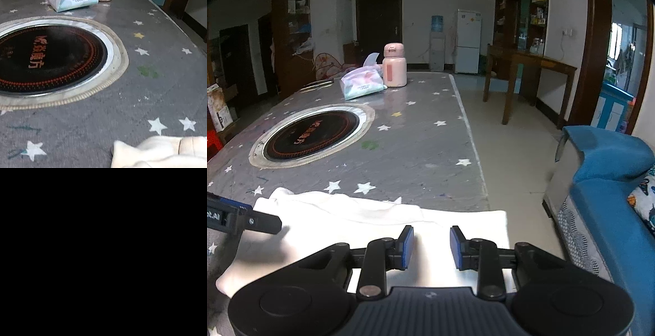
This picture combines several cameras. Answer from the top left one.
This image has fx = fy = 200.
lens-to-black round cooktop near (39, 57) distance - 33 centimetres
depth reading for the spot at pixel (23, 4) - 55 centimetres
nearer of the spot at pixel (82, 132) and the spot at pixel (158, 148) - the spot at pixel (158, 148)
farther from camera (the spot at pixel (25, 82) vs the spot at pixel (45, 151)) - the spot at pixel (25, 82)
